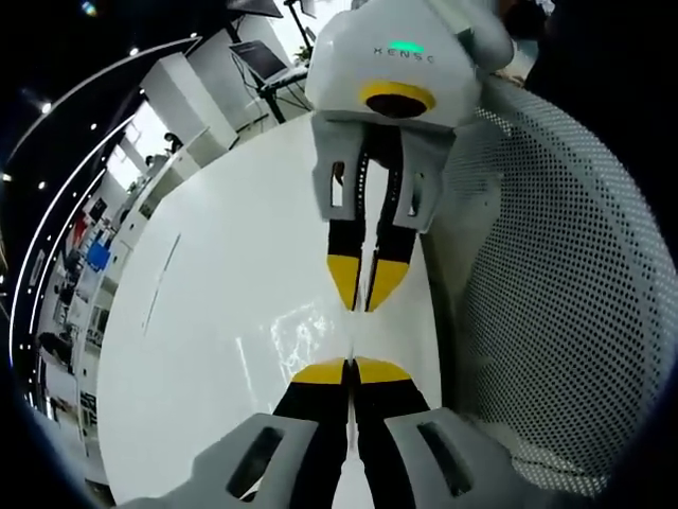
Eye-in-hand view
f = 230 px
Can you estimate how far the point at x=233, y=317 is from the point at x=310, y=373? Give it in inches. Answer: 9.3 inches
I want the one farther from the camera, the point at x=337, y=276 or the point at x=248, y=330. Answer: The point at x=248, y=330
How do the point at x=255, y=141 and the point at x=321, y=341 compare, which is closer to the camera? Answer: The point at x=321, y=341
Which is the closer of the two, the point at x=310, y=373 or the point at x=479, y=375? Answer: The point at x=310, y=373
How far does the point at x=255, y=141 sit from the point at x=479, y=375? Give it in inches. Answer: 33.5 inches
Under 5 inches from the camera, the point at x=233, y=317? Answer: Nope
